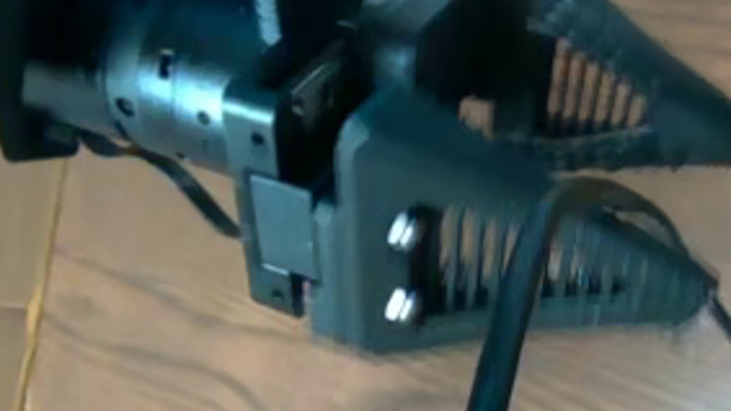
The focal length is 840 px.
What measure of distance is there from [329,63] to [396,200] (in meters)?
0.04

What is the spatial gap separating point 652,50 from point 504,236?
0.08 meters

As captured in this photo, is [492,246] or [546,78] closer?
[492,246]

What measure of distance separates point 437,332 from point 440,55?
65mm

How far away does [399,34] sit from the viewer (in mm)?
189

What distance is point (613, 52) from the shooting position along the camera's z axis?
0.695ft

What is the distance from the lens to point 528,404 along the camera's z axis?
45.3 centimetres

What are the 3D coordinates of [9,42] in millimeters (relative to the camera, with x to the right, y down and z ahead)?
(-81, -37, 204)

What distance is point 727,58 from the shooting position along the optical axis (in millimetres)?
396

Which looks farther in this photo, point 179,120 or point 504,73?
point 504,73

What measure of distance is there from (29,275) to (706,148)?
0.82m

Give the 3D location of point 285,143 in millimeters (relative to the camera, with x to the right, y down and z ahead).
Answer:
(-16, -12, 175)

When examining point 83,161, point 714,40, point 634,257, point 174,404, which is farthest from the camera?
point 83,161

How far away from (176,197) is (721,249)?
1.598 ft

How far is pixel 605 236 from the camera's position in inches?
6.50

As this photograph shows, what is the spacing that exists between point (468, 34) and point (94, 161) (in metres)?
0.71

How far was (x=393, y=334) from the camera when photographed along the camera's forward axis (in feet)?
0.62

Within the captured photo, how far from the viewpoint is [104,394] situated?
2.616 ft

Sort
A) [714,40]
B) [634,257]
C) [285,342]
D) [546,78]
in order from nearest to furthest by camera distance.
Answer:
[634,257] < [546,78] < [714,40] < [285,342]

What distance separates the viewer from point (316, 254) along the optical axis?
0.601 feet

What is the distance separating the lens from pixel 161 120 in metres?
0.21

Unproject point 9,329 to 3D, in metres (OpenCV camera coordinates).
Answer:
(-0.365, 0.129, 0.900)

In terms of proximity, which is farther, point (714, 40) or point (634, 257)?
point (714, 40)
